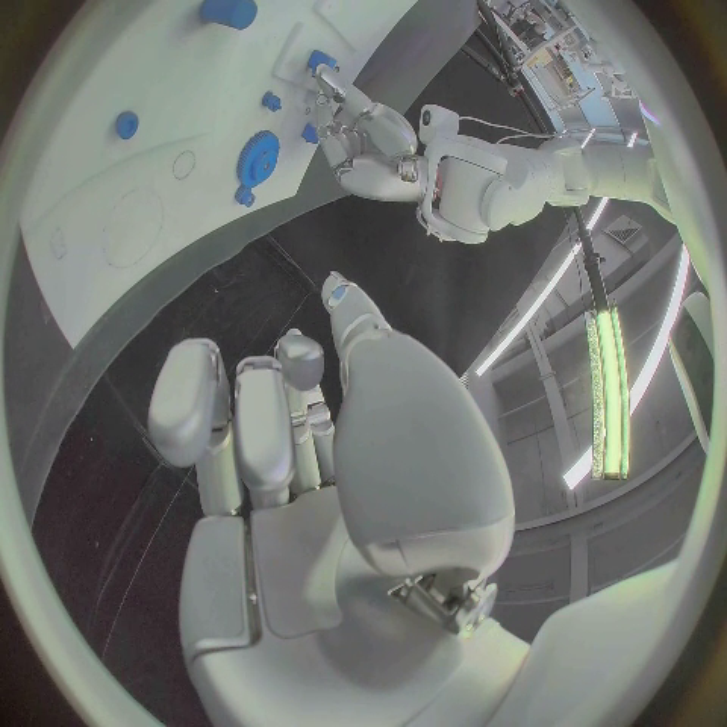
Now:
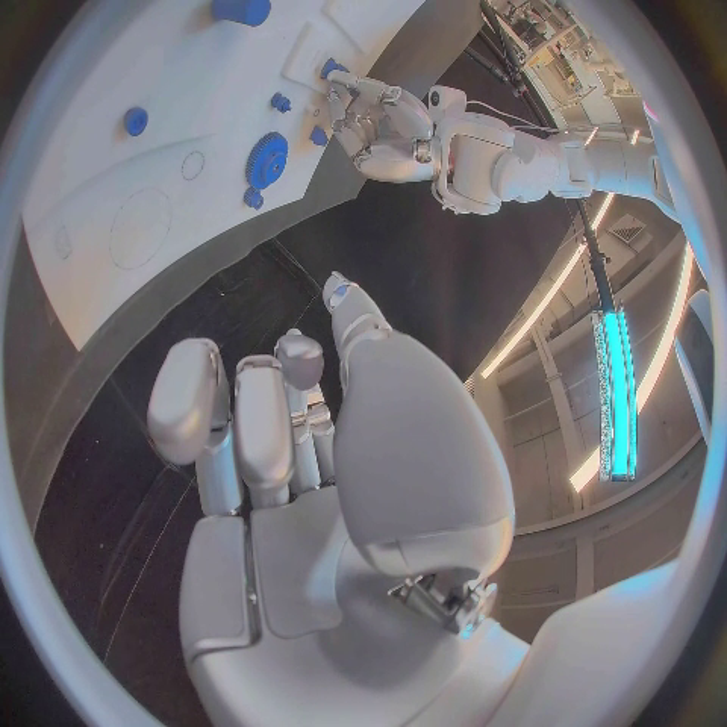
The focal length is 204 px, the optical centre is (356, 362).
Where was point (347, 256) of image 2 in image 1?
[342, 253]
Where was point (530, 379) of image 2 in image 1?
[524, 377]
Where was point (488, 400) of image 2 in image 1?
[483, 398]
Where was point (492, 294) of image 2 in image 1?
[487, 292]
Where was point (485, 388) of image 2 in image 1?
[479, 386]
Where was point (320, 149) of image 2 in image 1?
[312, 146]
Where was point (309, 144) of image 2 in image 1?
[301, 142]
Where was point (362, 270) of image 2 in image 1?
[357, 267]
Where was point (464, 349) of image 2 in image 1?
[458, 347]
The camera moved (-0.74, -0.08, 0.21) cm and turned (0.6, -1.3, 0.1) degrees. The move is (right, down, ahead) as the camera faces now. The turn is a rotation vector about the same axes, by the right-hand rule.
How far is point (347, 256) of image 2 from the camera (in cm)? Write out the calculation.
In image 1: (342, 253)
Lens distortion: too large to triangulate
Estimated depth ≈ 96.4 cm
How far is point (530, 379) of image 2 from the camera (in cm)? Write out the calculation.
In image 1: (524, 377)
Lens distortion: too large to triangulate
Estimated depth ≈ 222.1 cm
